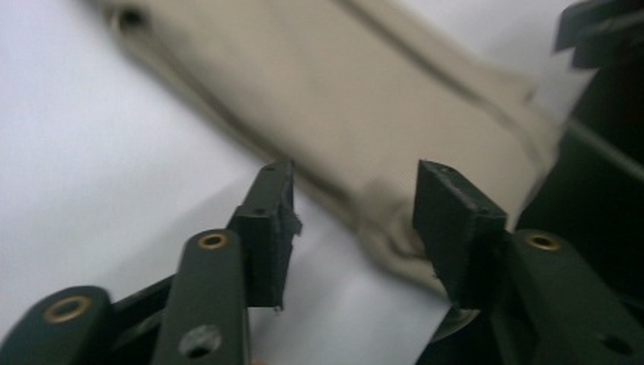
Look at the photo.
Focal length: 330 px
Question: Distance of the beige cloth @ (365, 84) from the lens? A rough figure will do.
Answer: 0.17 m.

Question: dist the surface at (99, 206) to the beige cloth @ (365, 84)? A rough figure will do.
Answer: 0.13 m.

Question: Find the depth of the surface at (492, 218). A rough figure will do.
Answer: 0.07 m.

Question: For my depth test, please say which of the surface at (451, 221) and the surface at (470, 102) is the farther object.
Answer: The surface at (470, 102).

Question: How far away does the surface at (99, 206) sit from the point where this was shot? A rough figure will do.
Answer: 0.11 m.

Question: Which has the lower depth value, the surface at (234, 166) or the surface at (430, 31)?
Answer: The surface at (234, 166).

